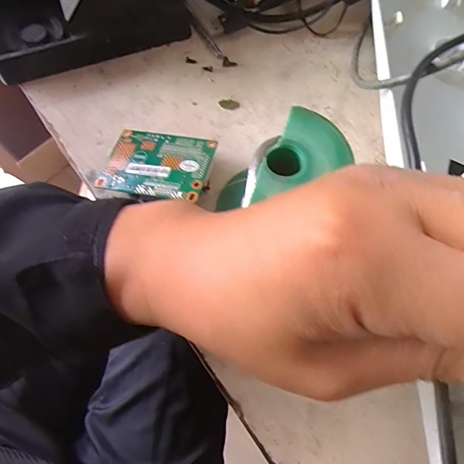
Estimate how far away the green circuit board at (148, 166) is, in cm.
24.4
